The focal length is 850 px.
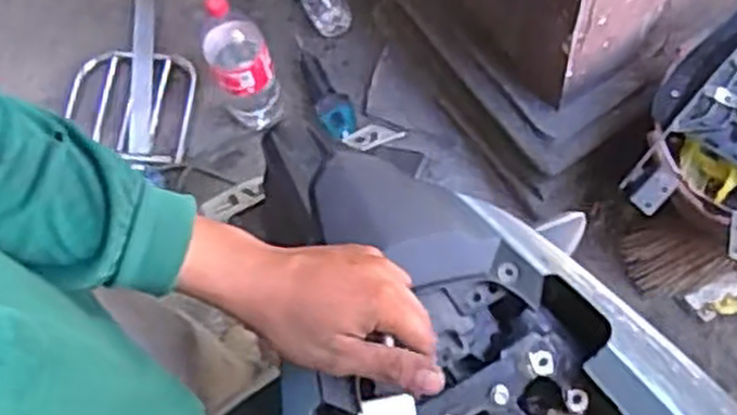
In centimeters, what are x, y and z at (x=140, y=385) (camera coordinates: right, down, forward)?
(-12.5, 9.9, 49.0)

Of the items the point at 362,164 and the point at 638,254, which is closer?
the point at 362,164

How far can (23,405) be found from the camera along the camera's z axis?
37.8 centimetres

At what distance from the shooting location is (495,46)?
146.7 cm

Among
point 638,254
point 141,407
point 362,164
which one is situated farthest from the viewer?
point 638,254

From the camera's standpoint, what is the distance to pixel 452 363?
0.614 m

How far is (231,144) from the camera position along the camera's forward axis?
1.688m

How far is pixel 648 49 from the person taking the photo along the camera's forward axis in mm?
1427

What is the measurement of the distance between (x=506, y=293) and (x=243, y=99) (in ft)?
3.740

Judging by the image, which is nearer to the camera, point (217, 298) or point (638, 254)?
point (217, 298)

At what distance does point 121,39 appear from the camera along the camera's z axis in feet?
6.012

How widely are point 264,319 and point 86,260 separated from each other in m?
0.105

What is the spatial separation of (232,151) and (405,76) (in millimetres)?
367

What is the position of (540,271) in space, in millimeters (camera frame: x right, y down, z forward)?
(127, 47, 611)

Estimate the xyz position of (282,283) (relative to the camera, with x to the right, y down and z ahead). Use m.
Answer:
(-0.050, 0.046, 0.519)

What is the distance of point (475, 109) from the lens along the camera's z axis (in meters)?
1.572

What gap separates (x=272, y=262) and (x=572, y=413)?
261 mm

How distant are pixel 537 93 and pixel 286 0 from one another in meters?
0.623

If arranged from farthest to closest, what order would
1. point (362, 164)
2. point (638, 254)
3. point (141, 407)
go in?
point (638, 254)
point (362, 164)
point (141, 407)

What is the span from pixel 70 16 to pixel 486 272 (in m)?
1.535

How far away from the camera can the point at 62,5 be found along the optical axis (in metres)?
1.910

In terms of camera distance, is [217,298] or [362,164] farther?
[362,164]

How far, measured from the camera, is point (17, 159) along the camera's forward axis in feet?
1.599
